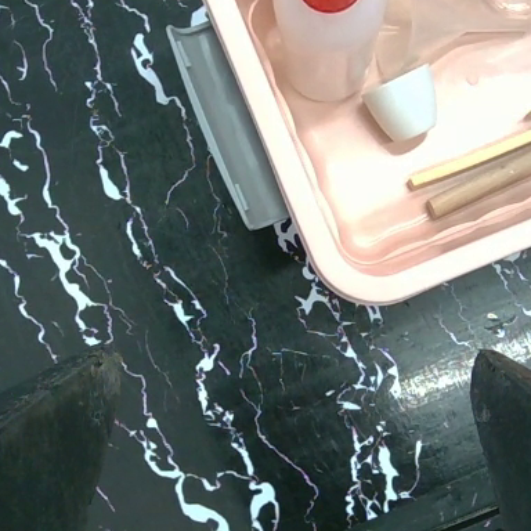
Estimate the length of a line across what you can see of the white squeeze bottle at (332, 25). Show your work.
True span ≈ 5.4 cm
Edges: (278, 25), (380, 25)
Span in the image = 380 - 278 = 102 px
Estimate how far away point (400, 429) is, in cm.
40.7
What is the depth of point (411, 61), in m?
0.400
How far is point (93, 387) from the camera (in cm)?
13.1
